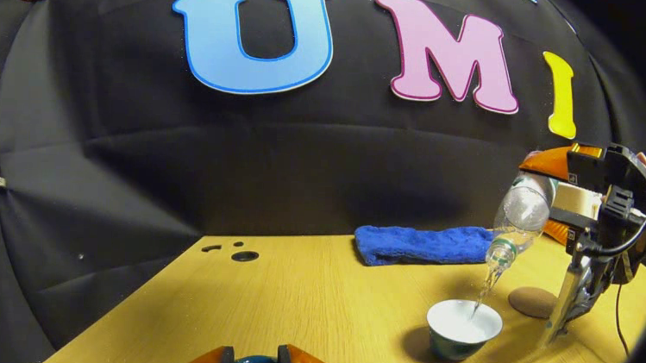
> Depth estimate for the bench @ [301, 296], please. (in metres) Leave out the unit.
0.37
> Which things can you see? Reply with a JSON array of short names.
["wooden table", "bowl", "clear plastic bottle", "blue towel", "robotic gripper", "black backdrop", "large colourful letters", "small black objects"]
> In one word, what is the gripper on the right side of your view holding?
Bottle
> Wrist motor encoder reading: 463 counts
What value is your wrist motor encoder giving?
My wrist motor encoder reads 463 counts.
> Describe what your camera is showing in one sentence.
A gripper on the right tips a clear bottle to pour water into a small bowl on a wooden table, with a folded blue towel behind it and colourful letters on a black backdrop.
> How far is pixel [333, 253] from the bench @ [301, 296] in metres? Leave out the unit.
0.19
